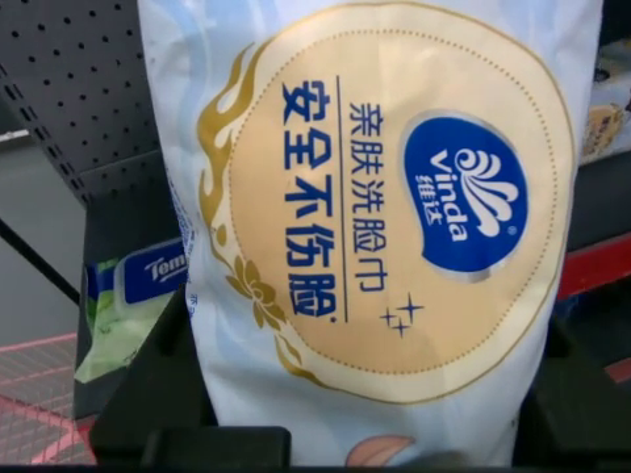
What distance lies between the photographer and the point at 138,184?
21.35 inches

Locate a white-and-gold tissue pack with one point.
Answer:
(370, 197)

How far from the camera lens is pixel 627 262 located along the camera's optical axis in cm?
39.9

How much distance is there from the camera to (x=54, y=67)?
0.43 meters

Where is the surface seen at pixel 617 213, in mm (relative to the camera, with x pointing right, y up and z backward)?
(285, 22, -405)

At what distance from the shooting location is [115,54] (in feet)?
1.44

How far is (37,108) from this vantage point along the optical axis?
0.45 m

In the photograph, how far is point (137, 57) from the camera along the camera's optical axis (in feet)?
1.47

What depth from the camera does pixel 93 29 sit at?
0.42m

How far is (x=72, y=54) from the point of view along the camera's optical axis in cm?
42.6
